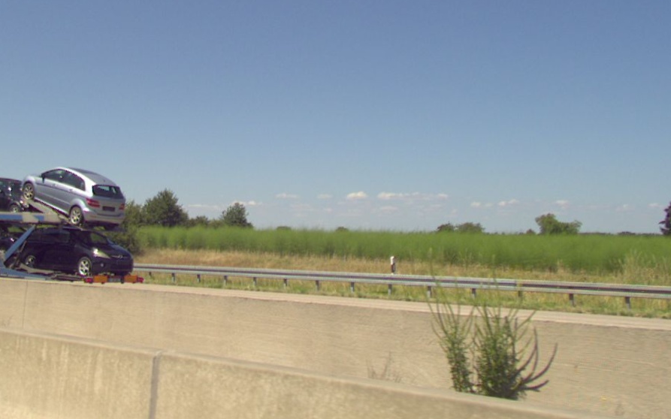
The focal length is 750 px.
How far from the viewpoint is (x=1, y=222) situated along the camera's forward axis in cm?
2124

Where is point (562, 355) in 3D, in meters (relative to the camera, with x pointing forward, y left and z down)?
(4.96, -1.36, 0.88)

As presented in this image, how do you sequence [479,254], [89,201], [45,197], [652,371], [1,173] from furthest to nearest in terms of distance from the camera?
[479,254], [45,197], [89,201], [1,173], [652,371]

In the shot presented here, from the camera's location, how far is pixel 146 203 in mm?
22258

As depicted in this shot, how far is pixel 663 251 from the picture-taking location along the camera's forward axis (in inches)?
1403

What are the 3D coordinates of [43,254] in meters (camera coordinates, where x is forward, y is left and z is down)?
(23.35, 9.55, 1.46)

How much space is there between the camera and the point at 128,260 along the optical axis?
22.1m

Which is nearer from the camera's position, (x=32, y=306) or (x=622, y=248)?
(x=32, y=306)

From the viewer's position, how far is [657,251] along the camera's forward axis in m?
35.6

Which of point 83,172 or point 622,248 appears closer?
point 83,172

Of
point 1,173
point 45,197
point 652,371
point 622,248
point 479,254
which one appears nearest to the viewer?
point 652,371

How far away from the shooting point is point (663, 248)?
35.6m

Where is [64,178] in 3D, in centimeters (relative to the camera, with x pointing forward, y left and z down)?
(2347, 887, -100)

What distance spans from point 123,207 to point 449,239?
16.7 meters

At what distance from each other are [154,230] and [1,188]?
193 inches

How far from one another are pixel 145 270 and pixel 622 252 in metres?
18.5

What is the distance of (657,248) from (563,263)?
6.41 metres

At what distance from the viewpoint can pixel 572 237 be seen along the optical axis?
4352 centimetres

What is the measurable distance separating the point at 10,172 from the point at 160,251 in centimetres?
520

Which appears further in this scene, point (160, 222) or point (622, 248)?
point (622, 248)

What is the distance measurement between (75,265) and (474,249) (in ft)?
57.8

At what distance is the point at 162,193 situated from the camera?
23.1 metres

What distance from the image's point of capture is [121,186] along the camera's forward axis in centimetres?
2224
